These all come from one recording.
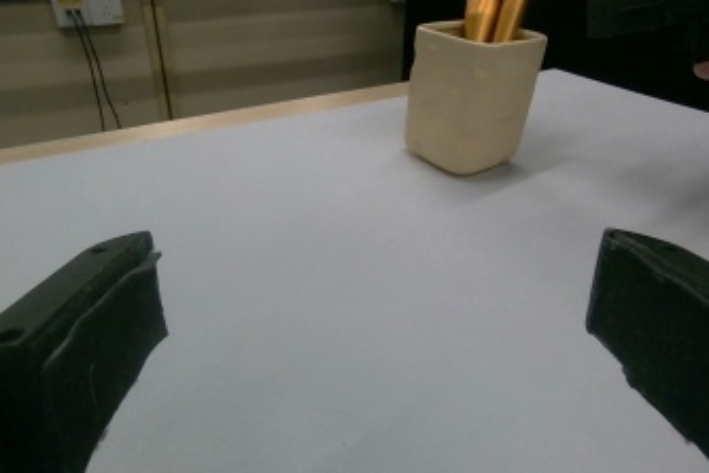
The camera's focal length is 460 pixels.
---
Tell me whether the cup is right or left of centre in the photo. right
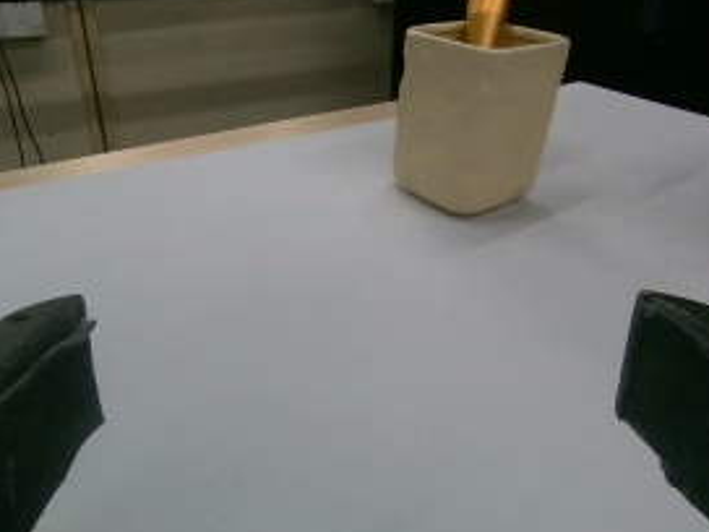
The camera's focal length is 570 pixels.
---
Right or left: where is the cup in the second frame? right
